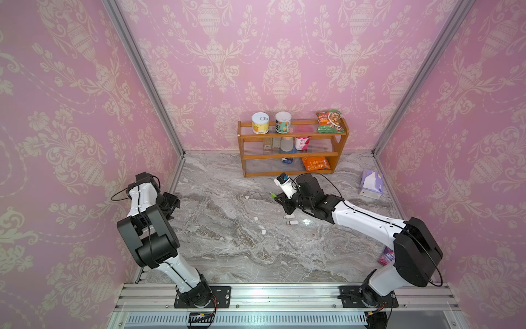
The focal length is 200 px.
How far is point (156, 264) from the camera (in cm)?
51.3
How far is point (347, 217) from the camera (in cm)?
56.2
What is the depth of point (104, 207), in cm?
69.7
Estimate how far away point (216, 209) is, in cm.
99.0
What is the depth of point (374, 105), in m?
1.02
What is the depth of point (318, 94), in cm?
97.0
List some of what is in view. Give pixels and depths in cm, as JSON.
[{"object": "green orange can", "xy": [283, 118], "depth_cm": 86.2}, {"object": "purple tissue box", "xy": [371, 186], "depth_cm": 99.8}, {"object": "green red snack packet", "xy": [329, 121], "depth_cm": 88.9}, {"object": "aluminium front rail", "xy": [123, 296], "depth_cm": 77.8}, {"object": "pink white cup", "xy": [302, 143], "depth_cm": 98.4}, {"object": "orange snack bag", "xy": [311, 163], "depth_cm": 111.4}]
